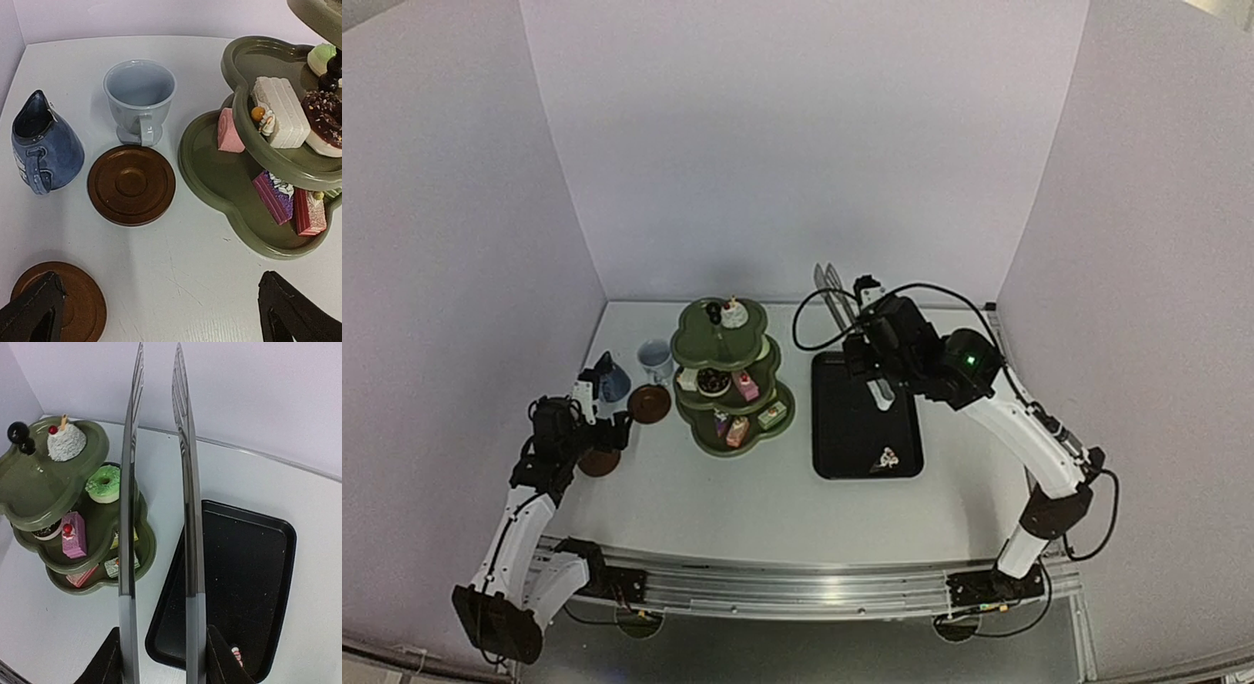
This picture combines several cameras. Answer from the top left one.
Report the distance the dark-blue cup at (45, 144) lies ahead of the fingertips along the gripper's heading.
7.1 inches.
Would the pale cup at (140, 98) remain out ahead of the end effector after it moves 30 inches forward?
No.
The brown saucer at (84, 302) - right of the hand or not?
No.
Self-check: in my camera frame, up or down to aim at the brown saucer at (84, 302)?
Down.
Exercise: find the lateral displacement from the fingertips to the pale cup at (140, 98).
Left 1.3 inches.
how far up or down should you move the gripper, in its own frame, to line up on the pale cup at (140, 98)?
Up 0.3 inches.
